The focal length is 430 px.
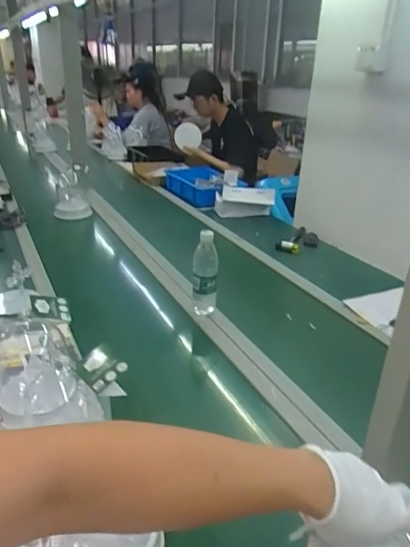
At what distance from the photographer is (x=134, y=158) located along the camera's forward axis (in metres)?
2.786

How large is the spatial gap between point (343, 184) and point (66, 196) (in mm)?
1266

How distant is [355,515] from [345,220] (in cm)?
164.5

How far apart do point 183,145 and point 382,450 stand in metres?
2.353

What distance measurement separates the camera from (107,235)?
1.857m

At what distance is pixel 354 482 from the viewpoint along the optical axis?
40.7 cm

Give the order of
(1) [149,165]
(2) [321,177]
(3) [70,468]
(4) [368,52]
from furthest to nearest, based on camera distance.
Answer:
(1) [149,165] > (2) [321,177] > (4) [368,52] > (3) [70,468]

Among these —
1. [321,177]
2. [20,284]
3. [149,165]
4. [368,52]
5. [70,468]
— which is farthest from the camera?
[149,165]

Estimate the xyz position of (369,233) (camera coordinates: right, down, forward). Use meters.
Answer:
(0.726, -0.176, 1.898)

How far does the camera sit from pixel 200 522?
33.5 cm

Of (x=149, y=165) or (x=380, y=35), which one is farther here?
(x=149, y=165)

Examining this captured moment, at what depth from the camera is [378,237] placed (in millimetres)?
1898

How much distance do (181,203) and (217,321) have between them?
108.0cm

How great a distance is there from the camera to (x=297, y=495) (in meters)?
0.355

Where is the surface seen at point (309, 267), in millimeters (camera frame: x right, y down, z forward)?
(388, -23, 1598)

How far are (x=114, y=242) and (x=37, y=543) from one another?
1359mm

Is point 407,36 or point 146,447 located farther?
point 407,36

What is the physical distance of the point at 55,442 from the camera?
0.960 ft

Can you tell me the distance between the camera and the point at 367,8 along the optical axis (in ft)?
4.584

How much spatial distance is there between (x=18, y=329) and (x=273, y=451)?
2.803ft

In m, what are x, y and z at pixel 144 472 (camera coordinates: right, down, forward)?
(-0.042, 0.139, 0.302)

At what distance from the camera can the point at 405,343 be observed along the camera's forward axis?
53.4cm

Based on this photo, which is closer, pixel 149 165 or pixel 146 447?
pixel 146 447
